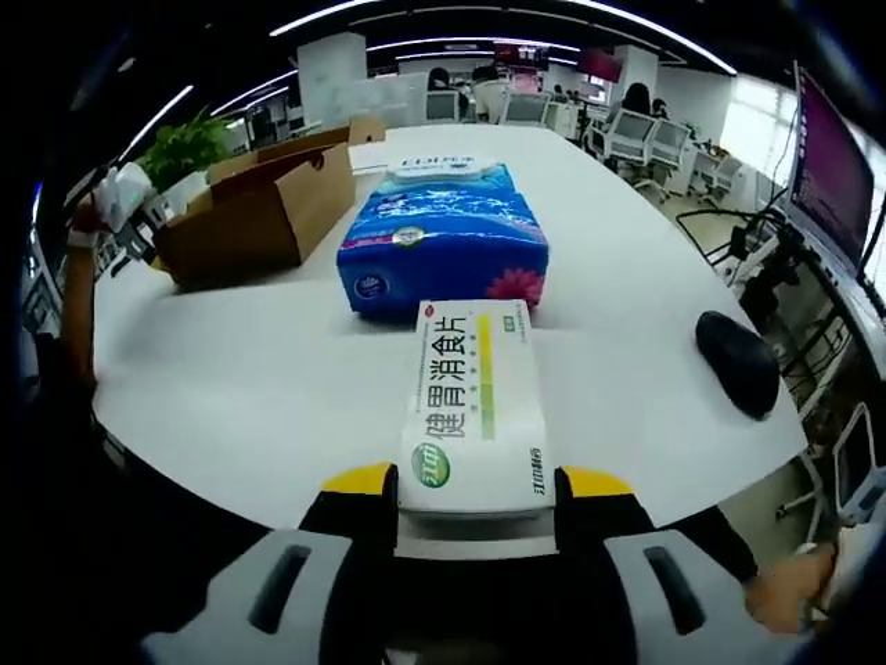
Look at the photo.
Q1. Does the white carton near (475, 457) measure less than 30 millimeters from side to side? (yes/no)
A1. no

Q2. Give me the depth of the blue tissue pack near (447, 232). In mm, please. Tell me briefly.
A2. Close to 168 millimeters.

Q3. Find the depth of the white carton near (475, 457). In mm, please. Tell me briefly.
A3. Roughly 100 millimeters from the viewpoint.

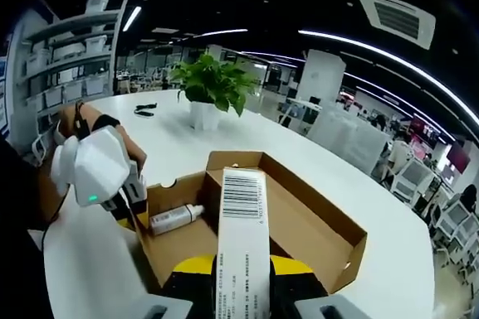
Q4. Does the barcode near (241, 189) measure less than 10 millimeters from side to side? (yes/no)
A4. no

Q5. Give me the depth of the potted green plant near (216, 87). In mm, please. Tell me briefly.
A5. Close to 611 millimeters.

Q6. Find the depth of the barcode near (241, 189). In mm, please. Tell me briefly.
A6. Roughly 103 millimeters from the viewpoint.

